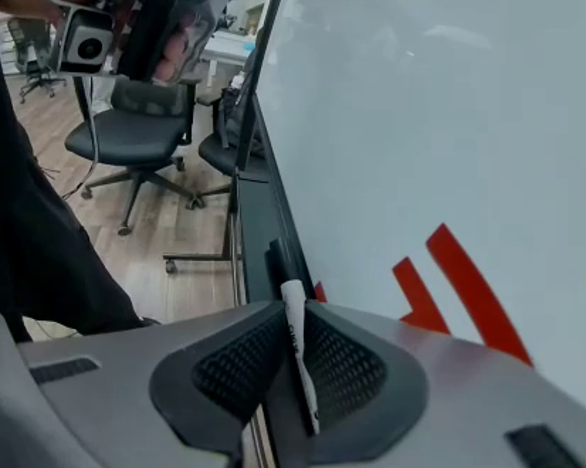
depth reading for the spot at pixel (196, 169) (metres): 1.397
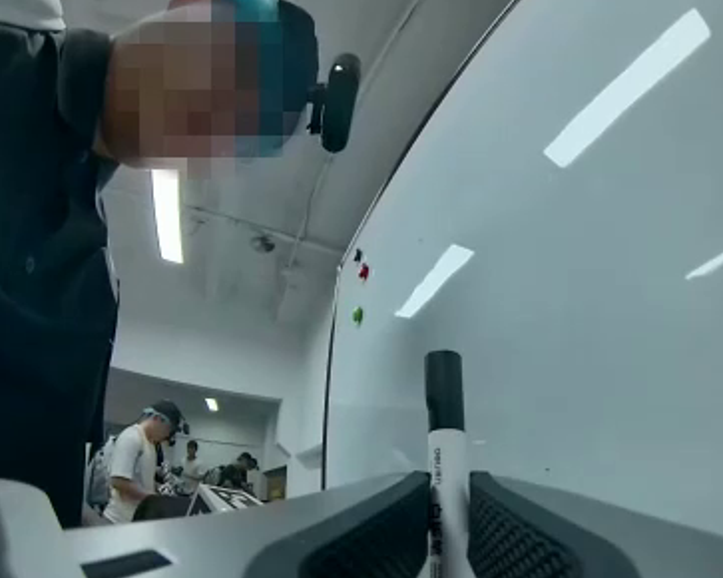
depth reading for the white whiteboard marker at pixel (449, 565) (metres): 0.081
